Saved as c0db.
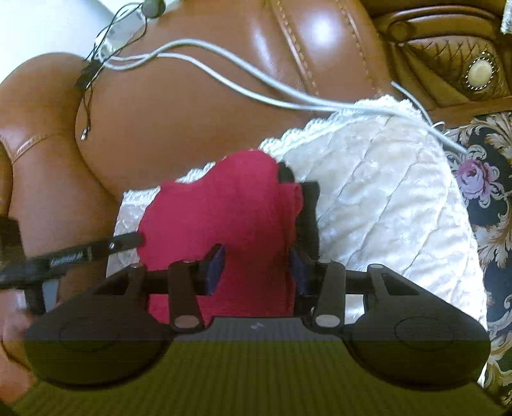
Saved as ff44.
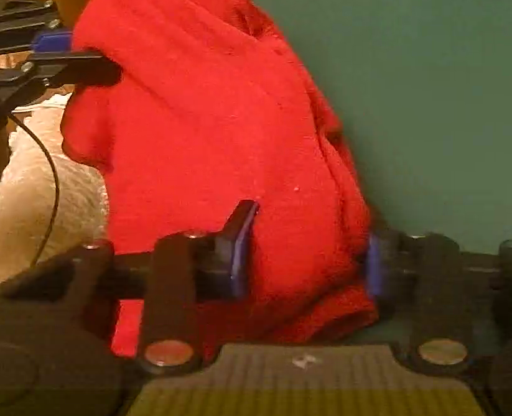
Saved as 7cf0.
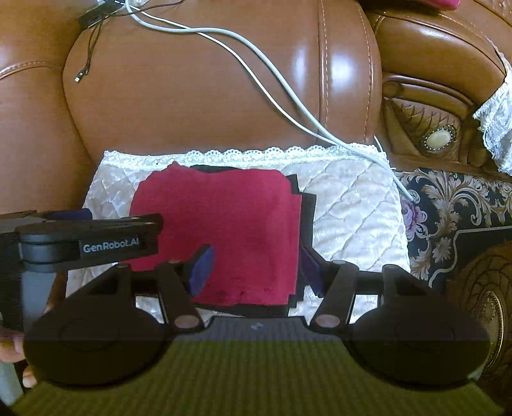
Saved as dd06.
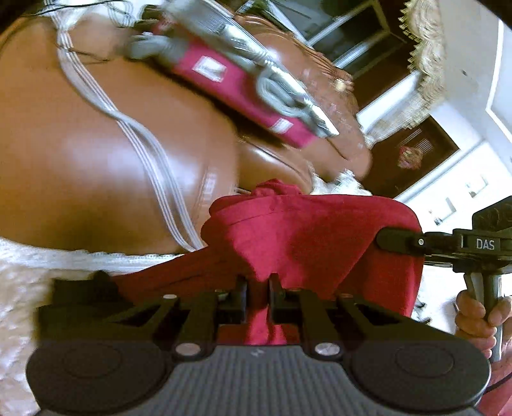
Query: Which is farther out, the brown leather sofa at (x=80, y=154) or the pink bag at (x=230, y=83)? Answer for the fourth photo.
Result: It would be the pink bag.
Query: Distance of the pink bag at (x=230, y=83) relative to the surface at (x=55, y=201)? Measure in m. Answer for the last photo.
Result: My estimate is 0.345 meters.
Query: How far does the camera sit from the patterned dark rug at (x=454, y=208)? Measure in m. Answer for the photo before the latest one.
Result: Close to 0.656 meters.
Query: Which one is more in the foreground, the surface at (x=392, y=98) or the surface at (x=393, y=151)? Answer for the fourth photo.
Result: The surface at (x=392, y=98), I think.
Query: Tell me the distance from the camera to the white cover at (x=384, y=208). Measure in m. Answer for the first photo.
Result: 0.170 meters, roughly.
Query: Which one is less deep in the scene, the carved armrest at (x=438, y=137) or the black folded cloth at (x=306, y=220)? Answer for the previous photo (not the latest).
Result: the black folded cloth
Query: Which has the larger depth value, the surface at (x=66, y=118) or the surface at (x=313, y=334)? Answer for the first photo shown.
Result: The surface at (x=66, y=118), I'd say.
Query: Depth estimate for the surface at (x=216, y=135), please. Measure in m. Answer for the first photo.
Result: It's about 0.289 meters away.
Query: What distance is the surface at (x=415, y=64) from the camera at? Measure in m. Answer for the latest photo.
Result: 1.842 meters or so.
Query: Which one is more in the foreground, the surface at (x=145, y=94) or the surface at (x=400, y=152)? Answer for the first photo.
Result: The surface at (x=400, y=152) is the nearer one.
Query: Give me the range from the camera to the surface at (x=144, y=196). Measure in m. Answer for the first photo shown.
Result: It's about 0.371 meters away.
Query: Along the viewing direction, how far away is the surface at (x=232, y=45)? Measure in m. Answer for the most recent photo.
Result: Close to 0.301 meters.
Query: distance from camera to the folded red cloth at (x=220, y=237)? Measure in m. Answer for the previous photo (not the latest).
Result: About 0.230 meters.
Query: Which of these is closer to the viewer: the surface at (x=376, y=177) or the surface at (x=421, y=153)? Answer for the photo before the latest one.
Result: The surface at (x=376, y=177) is nearer.
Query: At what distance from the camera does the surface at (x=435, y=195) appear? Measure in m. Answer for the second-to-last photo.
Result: Approximately 0.681 meters.
